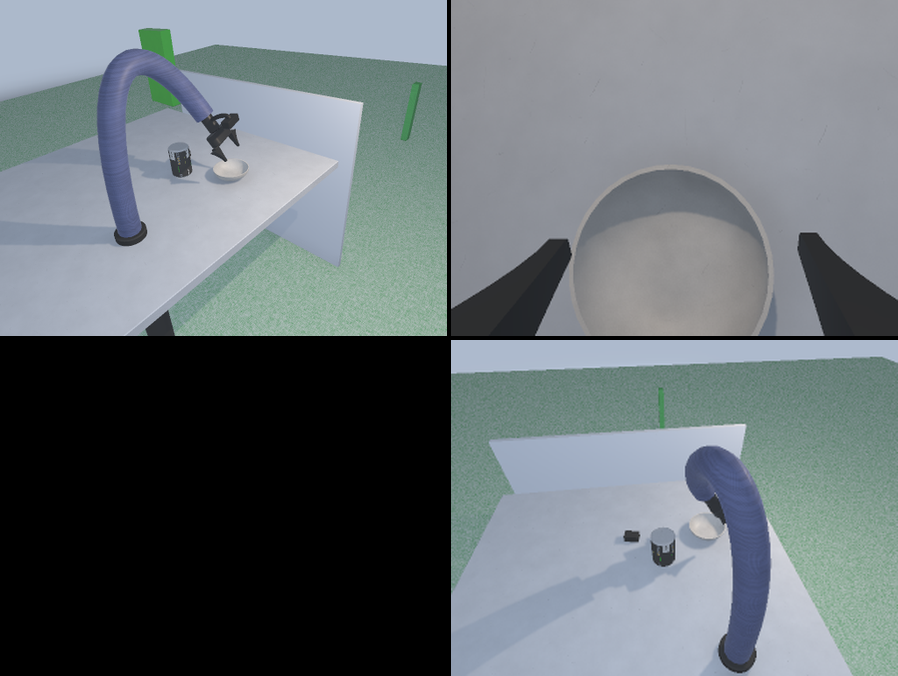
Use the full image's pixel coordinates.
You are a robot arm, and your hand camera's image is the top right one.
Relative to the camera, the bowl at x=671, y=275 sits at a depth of 22.3 cm.
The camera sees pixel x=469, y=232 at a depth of 27.3 cm.
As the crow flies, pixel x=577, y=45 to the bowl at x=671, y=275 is 19.7 cm.
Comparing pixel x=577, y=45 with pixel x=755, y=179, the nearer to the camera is pixel x=755, y=179.
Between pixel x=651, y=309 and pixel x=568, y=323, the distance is 6.6 cm.
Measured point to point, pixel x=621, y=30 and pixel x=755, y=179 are 16.1 cm apart.
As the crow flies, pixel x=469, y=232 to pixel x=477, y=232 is 0.7 cm.
